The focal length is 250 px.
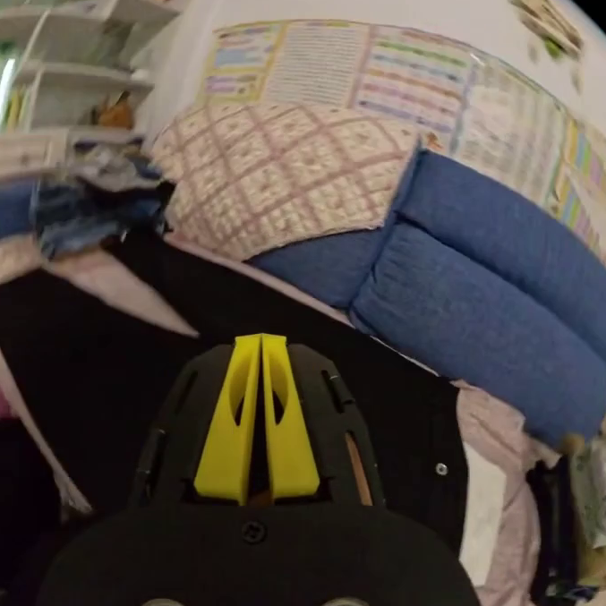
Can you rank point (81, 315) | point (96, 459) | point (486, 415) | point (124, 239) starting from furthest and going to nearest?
point (124, 239) → point (486, 415) → point (81, 315) → point (96, 459)

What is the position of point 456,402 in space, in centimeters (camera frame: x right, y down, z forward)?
(55.1, 32.1, 75.2)

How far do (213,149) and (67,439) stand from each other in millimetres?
1375

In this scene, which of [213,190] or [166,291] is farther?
[213,190]

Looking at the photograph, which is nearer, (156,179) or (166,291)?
(166,291)

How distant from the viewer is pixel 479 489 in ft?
1.525

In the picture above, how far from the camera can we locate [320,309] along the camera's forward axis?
3.382 feet

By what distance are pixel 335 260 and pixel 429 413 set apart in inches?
26.09

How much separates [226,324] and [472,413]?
0.901 metres

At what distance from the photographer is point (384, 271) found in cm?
97.6

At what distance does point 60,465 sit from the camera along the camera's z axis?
0.789 feet

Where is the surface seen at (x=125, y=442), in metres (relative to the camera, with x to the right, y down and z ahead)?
(-0.323, 0.246, 0.337)

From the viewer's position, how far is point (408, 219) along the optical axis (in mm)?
997

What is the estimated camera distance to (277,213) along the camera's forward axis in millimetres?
1032

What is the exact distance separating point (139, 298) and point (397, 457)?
879mm

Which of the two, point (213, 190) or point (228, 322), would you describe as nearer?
point (228, 322)

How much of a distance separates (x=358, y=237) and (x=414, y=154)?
0.489m

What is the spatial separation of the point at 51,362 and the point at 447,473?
3.217ft

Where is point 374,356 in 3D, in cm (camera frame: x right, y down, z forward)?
(24.7, 17.6, 83.2)

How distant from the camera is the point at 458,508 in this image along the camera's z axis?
37.8cm

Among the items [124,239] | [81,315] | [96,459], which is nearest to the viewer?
[96,459]

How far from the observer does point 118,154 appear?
883 mm

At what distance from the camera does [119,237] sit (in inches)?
39.75
